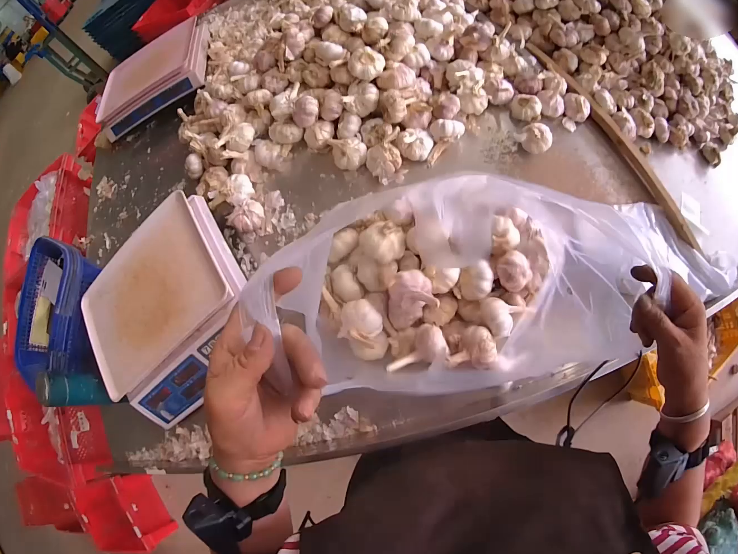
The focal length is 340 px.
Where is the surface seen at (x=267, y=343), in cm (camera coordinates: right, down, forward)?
(-5.9, 3.9, 19.2)

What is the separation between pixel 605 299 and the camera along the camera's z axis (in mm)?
327

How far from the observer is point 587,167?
519mm

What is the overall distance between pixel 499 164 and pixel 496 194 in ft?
0.944

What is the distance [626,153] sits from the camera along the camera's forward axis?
0.510m

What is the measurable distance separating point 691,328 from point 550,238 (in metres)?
0.236

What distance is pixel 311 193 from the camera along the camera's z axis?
0.602 meters

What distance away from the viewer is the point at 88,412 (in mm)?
833

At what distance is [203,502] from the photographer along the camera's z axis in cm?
19.2

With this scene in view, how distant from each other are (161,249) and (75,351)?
1.130 feet

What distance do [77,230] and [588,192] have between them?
5.546 ft

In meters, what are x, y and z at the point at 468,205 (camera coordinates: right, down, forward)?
(0.095, -0.069, 0.316)

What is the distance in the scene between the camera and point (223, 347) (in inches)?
8.20

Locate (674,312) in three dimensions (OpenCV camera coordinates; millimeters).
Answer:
(274, 29, 215)

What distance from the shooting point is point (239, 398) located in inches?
7.34

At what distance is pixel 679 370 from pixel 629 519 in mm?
135

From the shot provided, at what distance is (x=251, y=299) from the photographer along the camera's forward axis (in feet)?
0.715
